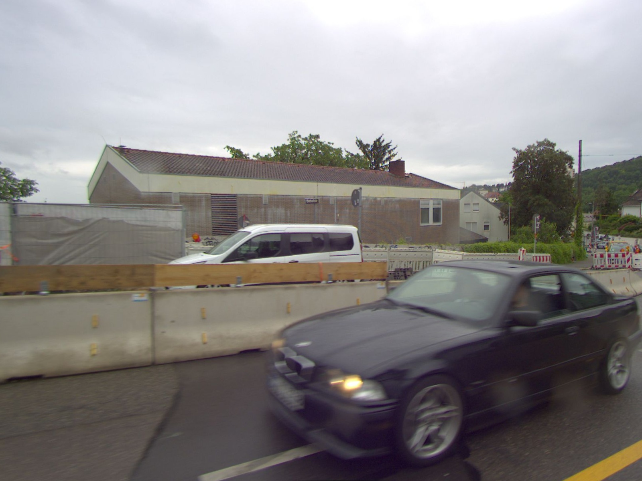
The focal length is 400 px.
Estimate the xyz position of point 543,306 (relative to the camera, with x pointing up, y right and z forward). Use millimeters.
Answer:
(-588, 2077, 3568)

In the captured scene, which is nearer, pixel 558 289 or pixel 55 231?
pixel 558 289

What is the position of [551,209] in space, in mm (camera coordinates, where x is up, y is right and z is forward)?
(4045, 30632, 51001)

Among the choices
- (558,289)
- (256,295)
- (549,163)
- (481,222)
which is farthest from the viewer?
(481,222)

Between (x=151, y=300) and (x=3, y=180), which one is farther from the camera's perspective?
(x=3, y=180)

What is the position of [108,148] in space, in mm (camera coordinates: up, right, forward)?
(4762, -11362, 21887)

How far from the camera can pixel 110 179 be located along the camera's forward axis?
22109 mm

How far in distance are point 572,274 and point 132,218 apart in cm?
916

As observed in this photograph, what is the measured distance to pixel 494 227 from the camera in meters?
57.8

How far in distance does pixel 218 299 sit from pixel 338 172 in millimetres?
25528

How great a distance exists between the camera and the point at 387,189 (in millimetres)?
29306

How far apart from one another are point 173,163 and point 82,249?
12.8 metres

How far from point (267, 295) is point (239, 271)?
49 cm

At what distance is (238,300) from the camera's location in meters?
5.33

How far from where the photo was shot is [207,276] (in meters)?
5.22

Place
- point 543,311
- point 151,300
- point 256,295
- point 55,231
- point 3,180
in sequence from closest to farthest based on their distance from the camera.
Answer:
point 543,311 → point 151,300 → point 256,295 → point 55,231 → point 3,180

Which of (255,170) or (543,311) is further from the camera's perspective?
(255,170)

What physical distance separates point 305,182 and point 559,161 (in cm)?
4095

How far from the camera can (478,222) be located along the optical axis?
5871cm

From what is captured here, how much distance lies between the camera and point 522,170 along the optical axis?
181 feet

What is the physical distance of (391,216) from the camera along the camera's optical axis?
29830 mm

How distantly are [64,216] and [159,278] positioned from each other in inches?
228

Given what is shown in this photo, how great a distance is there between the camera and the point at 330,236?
9599 mm
